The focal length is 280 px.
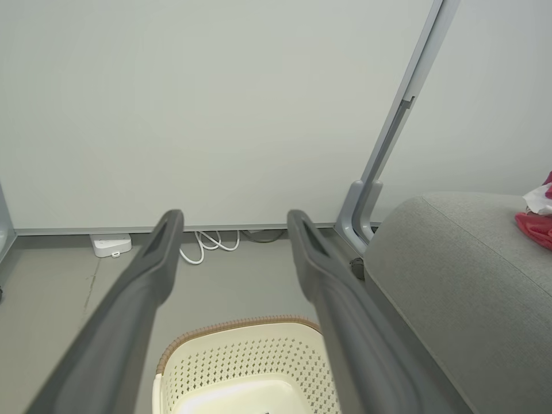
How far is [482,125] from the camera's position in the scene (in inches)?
37.03

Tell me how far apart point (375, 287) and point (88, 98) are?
765 millimetres

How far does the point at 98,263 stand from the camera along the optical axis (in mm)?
677

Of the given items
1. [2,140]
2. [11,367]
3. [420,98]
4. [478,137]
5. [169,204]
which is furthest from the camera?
[478,137]

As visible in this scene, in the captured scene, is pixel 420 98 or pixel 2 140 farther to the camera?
pixel 420 98

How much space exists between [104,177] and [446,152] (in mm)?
1015

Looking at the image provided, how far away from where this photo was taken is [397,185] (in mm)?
973

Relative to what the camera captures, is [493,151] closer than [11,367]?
No

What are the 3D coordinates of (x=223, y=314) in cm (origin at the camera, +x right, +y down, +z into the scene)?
(-12.3, 25.0, 65.4)

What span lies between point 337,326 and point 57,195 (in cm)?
74.2

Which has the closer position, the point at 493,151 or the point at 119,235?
the point at 119,235

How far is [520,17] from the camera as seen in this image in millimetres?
761

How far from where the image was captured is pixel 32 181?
0.558m

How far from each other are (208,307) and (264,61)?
57.3cm

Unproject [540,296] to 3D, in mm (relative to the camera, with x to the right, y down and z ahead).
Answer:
(374, 127, 425)

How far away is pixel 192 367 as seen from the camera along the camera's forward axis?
0.457 metres

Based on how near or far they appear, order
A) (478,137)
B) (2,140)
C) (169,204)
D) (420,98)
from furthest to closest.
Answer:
(478,137)
(420,98)
(169,204)
(2,140)

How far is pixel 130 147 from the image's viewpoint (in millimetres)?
596

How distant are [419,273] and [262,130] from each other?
1.514 feet

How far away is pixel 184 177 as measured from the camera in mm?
683

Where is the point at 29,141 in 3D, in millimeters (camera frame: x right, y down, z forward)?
(-508, -134, 514)

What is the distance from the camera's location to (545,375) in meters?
0.391

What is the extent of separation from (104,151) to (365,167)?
28.10 inches
